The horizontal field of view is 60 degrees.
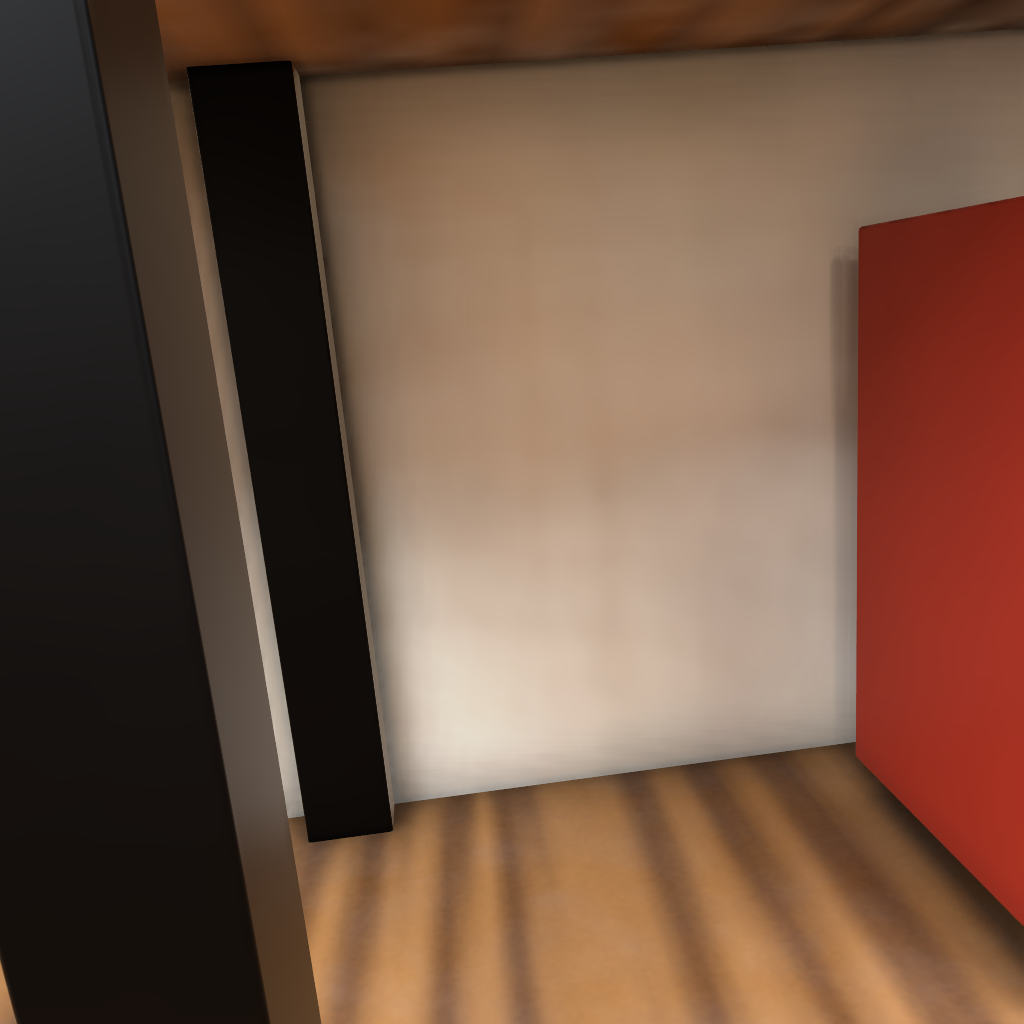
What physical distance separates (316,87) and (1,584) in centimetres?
37.7

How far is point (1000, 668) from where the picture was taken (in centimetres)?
37.2

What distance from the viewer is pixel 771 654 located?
55.5cm

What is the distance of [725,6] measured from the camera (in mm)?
401

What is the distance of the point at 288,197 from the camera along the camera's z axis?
0.438 m

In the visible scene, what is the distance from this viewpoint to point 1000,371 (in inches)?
13.81

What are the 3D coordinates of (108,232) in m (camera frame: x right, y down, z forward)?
(-0.068, -0.047, 0.148)

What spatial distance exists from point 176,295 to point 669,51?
1.270 feet

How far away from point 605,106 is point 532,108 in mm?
40

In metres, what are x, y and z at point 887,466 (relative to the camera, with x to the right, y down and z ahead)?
(0.190, -0.023, 0.446)

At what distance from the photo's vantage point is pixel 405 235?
18.74 inches

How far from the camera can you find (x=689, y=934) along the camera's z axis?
41.7cm

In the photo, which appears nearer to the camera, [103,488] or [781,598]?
[103,488]

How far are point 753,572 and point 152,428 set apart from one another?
1.453ft

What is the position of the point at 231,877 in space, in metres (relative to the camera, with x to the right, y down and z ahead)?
(-0.056, 0.073, 0.176)

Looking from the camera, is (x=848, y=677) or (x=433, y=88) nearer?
(x=433, y=88)

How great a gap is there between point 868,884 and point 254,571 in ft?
1.204

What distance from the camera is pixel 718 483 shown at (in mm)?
526

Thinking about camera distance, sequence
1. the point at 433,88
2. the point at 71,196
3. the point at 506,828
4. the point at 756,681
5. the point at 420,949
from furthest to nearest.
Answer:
the point at 756,681 → the point at 506,828 → the point at 433,88 → the point at 420,949 → the point at 71,196

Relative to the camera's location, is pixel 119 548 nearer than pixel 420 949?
Yes

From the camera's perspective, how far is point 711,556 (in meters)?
0.536

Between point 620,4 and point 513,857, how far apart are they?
1.405ft

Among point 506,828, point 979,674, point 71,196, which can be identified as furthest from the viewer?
point 506,828
